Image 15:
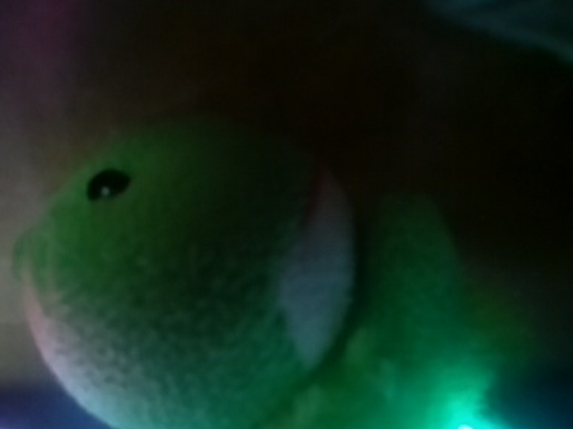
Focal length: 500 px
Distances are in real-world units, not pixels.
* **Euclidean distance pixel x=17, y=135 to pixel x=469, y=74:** 2.4 in
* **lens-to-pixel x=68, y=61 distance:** 2.5 in
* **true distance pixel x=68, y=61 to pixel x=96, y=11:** 0.3 in
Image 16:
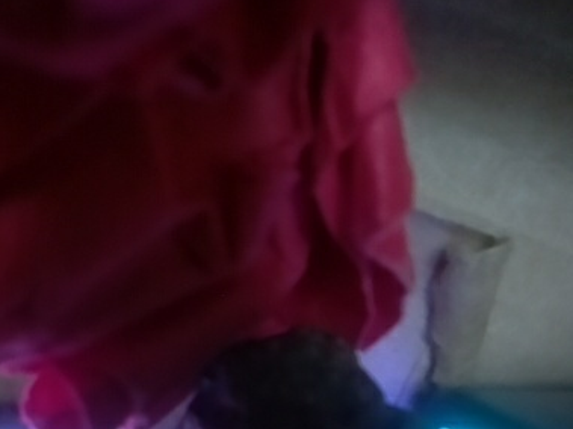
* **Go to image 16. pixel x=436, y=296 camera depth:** 2.6 in
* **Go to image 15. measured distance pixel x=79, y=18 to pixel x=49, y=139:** 0.7 in
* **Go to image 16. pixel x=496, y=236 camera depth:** 2.6 in
